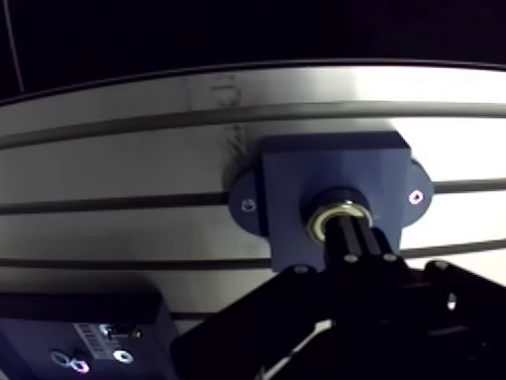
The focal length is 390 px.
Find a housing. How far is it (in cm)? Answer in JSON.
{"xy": [334, 177], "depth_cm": 19.3}
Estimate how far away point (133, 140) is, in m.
0.207
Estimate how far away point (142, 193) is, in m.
0.224
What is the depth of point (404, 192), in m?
0.198
